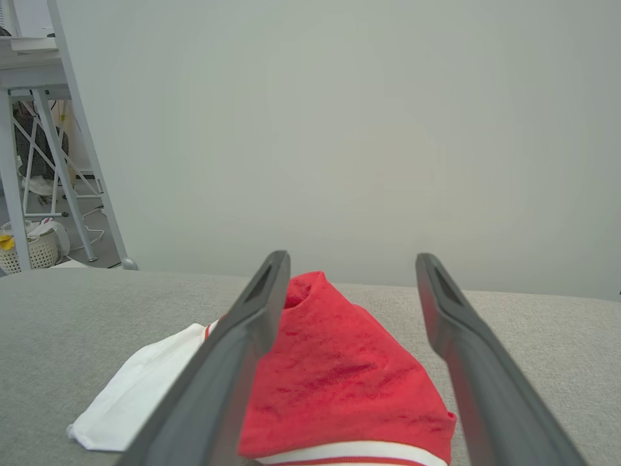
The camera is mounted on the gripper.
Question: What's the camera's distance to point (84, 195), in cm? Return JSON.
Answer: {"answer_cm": 222.5}

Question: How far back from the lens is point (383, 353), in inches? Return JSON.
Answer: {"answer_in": 8.2}

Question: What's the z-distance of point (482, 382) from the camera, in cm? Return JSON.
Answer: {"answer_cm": 6.3}

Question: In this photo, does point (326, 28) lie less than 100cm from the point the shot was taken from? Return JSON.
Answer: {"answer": true}

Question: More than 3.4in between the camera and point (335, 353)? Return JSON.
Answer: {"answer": true}

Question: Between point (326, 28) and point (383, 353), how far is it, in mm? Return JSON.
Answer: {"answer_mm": 488}

